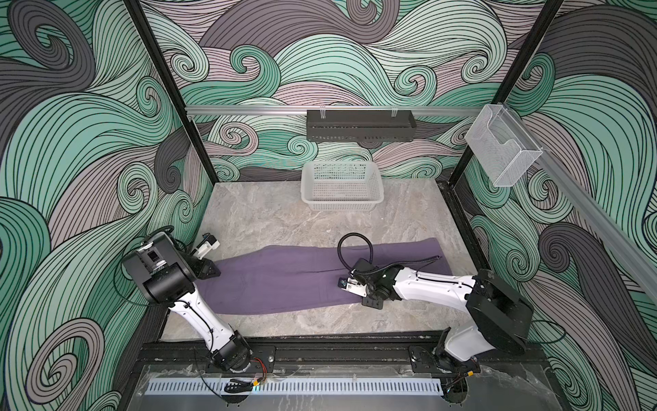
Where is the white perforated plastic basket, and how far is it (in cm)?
(325, 185), 121.9 cm
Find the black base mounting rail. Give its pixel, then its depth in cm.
(156, 359), 75.9 cm
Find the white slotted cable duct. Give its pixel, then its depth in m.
(396, 389), 0.704 m
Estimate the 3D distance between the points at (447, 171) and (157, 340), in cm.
138.3
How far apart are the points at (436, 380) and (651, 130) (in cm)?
78.0
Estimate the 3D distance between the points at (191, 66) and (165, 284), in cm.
74.0
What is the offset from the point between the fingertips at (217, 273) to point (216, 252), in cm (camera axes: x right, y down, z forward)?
-3.3, -6.3, 6.5
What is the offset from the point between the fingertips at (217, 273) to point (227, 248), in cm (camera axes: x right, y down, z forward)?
0.5, -7.6, 8.2
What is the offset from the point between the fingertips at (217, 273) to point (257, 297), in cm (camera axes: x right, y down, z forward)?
16.0, 7.0, -5.2
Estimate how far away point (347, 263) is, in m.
0.713
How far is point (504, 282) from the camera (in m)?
0.469
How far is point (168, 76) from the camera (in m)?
0.866
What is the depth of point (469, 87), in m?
0.923
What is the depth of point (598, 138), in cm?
61.8
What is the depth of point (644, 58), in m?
0.531
